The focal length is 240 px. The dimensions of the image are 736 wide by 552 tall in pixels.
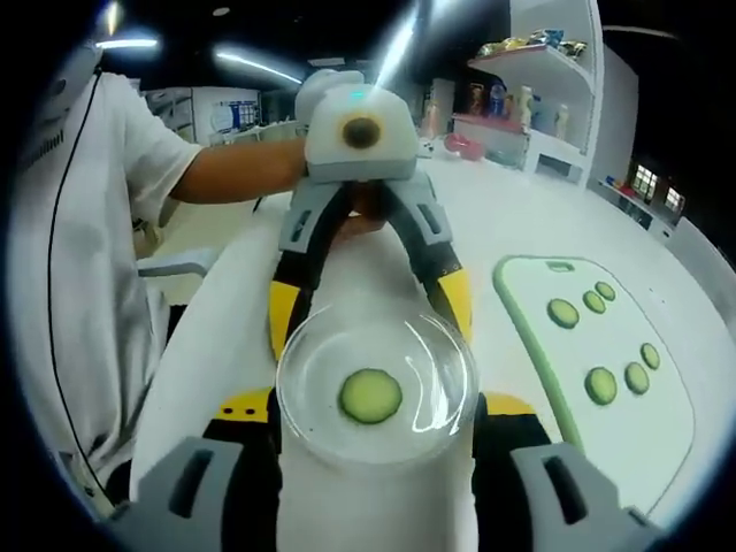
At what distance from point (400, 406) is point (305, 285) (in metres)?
0.089

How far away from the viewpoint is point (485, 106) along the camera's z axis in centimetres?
89.1

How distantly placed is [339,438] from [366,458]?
0.016 meters

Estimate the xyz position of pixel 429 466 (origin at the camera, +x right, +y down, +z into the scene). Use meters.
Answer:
(0.024, 0.092, 0.090)

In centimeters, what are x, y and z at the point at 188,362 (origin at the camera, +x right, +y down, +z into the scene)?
(-13.5, 6.0, 12.2)

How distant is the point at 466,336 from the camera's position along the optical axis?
13.1 cm

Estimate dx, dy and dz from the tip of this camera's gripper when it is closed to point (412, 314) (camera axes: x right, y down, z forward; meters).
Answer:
(0.009, -0.032, 0.025)

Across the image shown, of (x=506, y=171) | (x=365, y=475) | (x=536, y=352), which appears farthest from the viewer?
(x=506, y=171)

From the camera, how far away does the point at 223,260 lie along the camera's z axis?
0.218 meters

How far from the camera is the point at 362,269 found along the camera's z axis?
211 millimetres

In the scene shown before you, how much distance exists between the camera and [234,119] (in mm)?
4800

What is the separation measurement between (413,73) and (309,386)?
733.8cm

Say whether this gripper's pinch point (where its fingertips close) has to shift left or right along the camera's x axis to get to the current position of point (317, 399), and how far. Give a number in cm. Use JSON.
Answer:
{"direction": "left", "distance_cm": 4.4}

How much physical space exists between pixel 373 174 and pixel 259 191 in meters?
0.165

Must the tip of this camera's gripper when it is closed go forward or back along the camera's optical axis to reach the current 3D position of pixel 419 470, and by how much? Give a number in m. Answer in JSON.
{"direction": "back", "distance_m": 0.040}

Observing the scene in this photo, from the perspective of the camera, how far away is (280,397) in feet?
0.337

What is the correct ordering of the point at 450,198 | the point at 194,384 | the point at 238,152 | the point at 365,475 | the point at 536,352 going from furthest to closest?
the point at 450,198
the point at 238,152
the point at 536,352
the point at 194,384
the point at 365,475

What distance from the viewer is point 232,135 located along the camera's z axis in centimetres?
479.1

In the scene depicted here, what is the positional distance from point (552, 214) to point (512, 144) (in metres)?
0.528

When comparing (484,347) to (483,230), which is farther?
(483,230)

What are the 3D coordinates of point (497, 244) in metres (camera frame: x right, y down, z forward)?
(0.134, -0.038, 0.256)

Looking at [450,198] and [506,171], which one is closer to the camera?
[450,198]

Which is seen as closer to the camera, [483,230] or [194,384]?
[194,384]

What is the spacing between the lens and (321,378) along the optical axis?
12.1cm

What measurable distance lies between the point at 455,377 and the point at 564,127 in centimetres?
112.2

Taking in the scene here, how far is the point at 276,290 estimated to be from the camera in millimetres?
137

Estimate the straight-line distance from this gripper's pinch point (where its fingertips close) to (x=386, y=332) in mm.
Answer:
30
